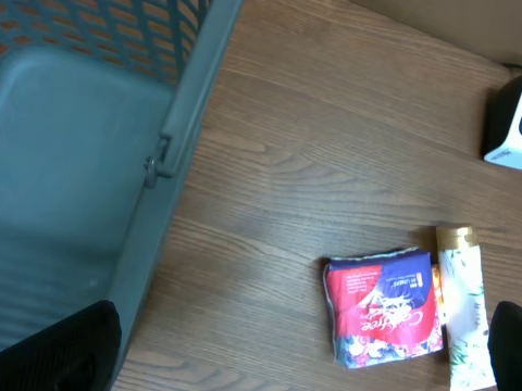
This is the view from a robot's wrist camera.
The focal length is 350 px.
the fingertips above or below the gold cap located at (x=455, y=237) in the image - below
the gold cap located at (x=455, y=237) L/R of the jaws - right
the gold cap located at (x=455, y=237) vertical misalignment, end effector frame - 16.8 centimeters down
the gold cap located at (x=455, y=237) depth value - 44.0 centimeters
